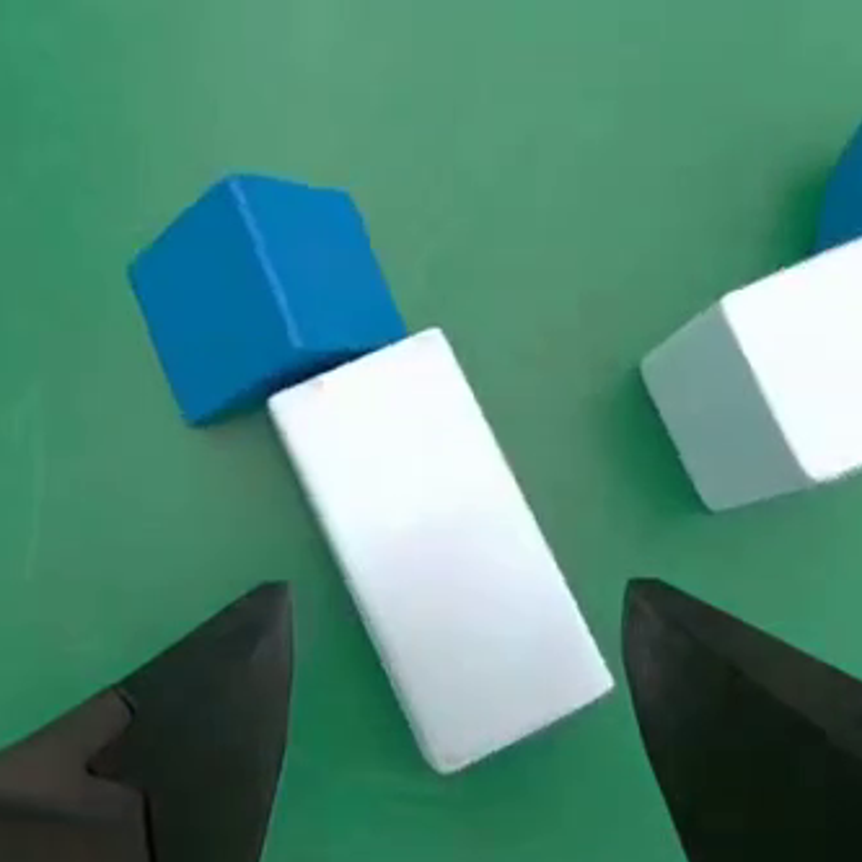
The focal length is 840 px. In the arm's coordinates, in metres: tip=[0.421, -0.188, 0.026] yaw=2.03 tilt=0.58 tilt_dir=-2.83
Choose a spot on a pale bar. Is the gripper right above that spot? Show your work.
Pale bar: at (443, 575)
Going straight down, the gripper lands at: (443, 617)
Gap right in the image ≈ 0.000 m
Gap up in the image ≈ 0.005 m
Image right, in the arm's axes = (cos(yaw), sin(yaw)) = (cos(2.03), sin(2.03)) = (-0.443, 0.896)
Image up, in the arm's axes = (-sin(yaw), cos(yaw)) = (-0.896, -0.443)
Move = gap right × image right + gap up × image up = 0.000 × (-0.443, 0.896) + 0.005 × (-0.896, -0.443) = (-0.004, -0.002) m
Goal = tip + move = (0.421, -0.188) + (-0.004, -0.002) = (0.417, -0.190) m
Distance to move = √((-0.004)² + (-0.002)²) = 0.004 m
Lined up (within 0.02 m)? 0.004 < 0.02, so yes
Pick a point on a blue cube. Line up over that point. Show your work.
Blue cube: at (262, 293)
Going straight down, the gripper lands at: (443, 617)
Gap right in the image ≈ -0.026 m
Gap up in the image ≈ 0.045 m
Image right, in the arm's axes = (cos(yaw), sin(yaw)) = (cos(2.03), sin(2.03)) = (-0.443, 0.896)
Image up, in the arm's axes = (-sin(yaw), cos(yaw)) = (-0.896, -0.443)
Move = gap right × image right + gap up × image up = -0.026 × (-0.443, 0.896) + 0.045 × (-0.896, -0.443) = (-0.029, -0.043) m
Goal = tip + move = (0.421, -0.188) + (-0.029, -0.043) = (0.392, -0.231) m
Distance to move = √((-0.029)² + (-0.043)²) = 0.052 m
Lined up before moving (within 0.02 m)? 0.052 ≥ 0.02, so no
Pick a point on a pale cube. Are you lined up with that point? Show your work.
Pale cube: at (814, 368)
Going straight down, the gripper lands at: (443, 617)
Gap right in the image ≈ 0.049 m
Gap up in the image ≈ 0.033 m
Image right, in the arm's axes = (cos(yaw), sin(yaw)) = (cos(2.03), sin(2.03)) = (-0.443, 0.896)
Image up, in the arm's axes = (-sin(yaw), cos(yaw)) = (-0.896, -0.443)
Move = gap right × image right + gap up × image up = 0.049 × (-0.443, 0.896) + 0.033 × (-0.896, -0.443) = (-0.051, 0.029) m
Goal = tip + move = (0.421, -0.188) + (-0.051, 0.029) = (0.370, -0.159) m
Distance to move = √((-0.051)² + 0.029²) = 0.059 m
Lined up (within 0.02 m)? 0.059 ≥ 0.02, so no
